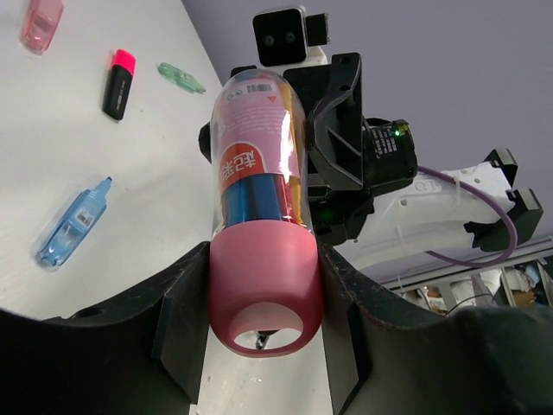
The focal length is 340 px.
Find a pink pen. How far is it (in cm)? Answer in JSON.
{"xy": [42, 21], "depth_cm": 34.3}
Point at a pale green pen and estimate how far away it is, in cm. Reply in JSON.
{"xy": [180, 78], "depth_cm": 56.5}
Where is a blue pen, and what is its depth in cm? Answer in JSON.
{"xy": [73, 221], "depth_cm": 30.0}
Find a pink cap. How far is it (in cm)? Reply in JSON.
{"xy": [265, 280], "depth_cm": 11.0}
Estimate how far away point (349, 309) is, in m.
0.078
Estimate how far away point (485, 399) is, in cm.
3.2
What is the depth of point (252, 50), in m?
0.747
